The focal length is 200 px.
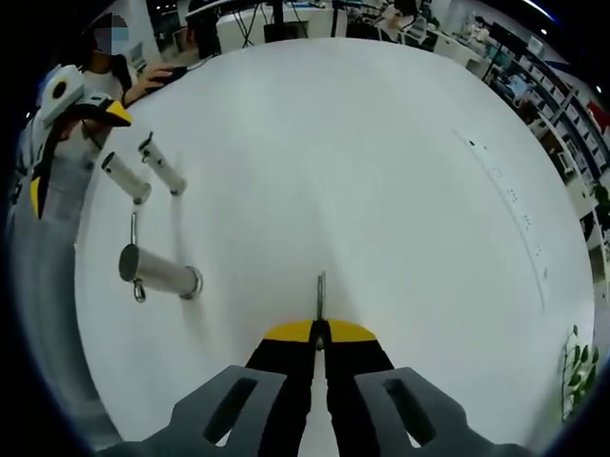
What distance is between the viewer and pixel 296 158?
0.170 metres

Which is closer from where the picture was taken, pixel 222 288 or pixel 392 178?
pixel 222 288

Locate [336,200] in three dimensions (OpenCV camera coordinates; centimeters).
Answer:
(1.7, -2.5, 15.5)

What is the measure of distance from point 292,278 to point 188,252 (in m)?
0.084

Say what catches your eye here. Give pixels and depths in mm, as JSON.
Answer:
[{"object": "loose cotter pin", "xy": [319, 291], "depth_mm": 127}]

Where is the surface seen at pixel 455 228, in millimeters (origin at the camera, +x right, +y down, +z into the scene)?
(125, -3, 149)

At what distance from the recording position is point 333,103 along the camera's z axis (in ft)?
0.681

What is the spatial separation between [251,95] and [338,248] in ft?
0.756

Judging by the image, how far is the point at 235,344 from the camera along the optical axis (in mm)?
112

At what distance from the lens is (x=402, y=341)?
115 millimetres

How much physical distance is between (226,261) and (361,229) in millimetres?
101

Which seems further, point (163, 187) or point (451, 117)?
point (451, 117)

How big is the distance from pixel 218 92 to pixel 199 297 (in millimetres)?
281

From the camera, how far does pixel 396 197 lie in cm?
15.8

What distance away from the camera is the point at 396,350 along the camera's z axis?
11.3 centimetres

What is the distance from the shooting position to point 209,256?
13.4 centimetres

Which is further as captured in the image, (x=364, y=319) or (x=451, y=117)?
(x=451, y=117)

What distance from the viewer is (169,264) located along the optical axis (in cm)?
9.8
